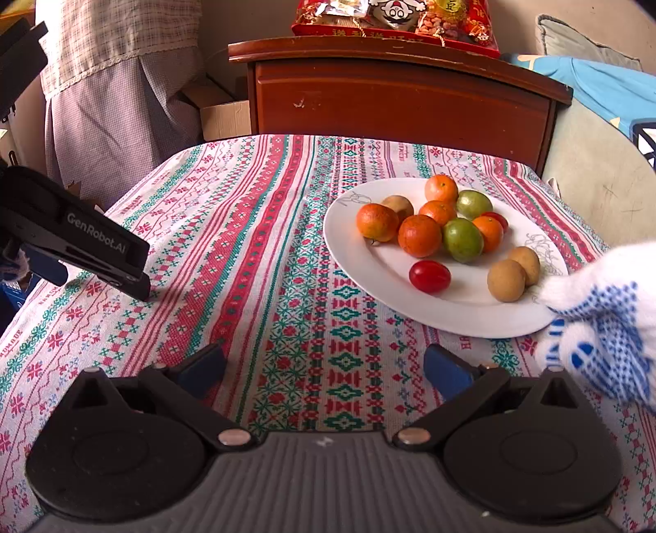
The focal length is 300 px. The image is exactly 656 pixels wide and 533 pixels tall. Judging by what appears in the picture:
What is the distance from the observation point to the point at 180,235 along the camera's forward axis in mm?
240

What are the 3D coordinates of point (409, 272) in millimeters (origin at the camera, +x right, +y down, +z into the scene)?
(54, -3, 188)

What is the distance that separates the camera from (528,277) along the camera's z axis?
0.581 feet

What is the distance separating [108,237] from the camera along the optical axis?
11.1cm

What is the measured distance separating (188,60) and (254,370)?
0.632m

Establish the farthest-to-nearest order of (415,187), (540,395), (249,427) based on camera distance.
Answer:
(415,187)
(249,427)
(540,395)

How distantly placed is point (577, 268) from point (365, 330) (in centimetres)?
21.7

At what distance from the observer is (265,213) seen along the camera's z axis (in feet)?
0.873

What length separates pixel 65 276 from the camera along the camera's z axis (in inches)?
7.32

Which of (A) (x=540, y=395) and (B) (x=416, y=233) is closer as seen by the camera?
(A) (x=540, y=395)

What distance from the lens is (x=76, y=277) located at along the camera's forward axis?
20.0cm

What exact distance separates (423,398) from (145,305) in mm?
180

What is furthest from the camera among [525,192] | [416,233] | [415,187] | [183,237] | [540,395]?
[525,192]

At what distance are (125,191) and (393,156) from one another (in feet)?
1.642

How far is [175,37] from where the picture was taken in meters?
0.411

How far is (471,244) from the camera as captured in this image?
0.639ft

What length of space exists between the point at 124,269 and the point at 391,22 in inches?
23.41

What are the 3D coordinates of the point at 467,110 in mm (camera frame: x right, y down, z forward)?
(198, -228, 342)

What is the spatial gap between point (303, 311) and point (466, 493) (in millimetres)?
148

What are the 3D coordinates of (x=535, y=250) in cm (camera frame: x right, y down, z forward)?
(18.3, -2.2, 21.7)

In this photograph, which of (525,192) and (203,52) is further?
(203,52)

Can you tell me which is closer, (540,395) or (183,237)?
(540,395)

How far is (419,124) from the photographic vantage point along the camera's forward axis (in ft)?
1.205
